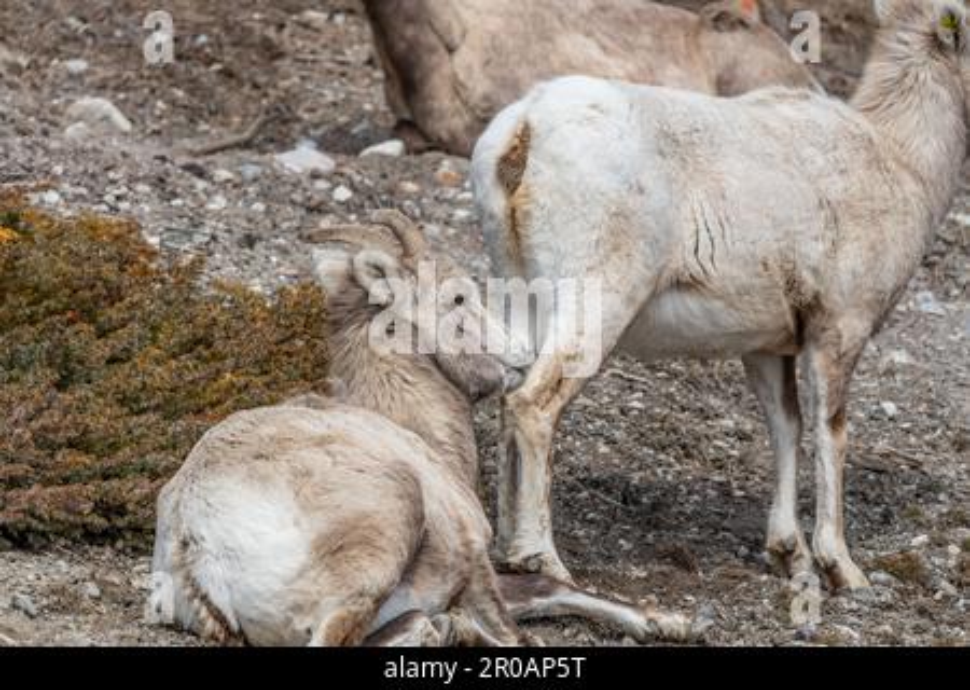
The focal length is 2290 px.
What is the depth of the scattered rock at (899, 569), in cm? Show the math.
Edges: (875, 561), (929, 572)
Real size ~ 22.0 cm
Size in the image = sqrt((929 - 875)**2 + (572 - 561)**2) = 55 px
Depth = focal length * real size / size in the image = 2290 * 22.0 / 55 = 916.0 cm
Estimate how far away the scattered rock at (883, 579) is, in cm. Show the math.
Edges: (868, 577), (897, 580)
Real size ~ 11.5 cm
Size in the image = sqrt((897 - 868)**2 + (580 - 577)**2) = 29 px
Depth = focal length * real size / size in the image = 2290 * 11.5 / 29 = 908.1 cm
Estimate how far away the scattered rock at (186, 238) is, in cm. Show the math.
Edges: (159, 235), (211, 241)
Real size ~ 26.5 cm
Size in the image = sqrt((211 - 159)**2 + (241 - 235)**2) = 52 px
Depth = focal length * real size / size in the image = 2290 * 26.5 / 52 = 1167.0 cm
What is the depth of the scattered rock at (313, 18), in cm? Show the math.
Edges: (298, 16), (328, 22)
Real size ~ 21.9 cm
Size in the image = sqrt((328 - 298)**2 + (22 - 16)**2) = 31 px
Depth = focal length * real size / size in the image = 2290 * 21.9 / 31 = 1617.8 cm
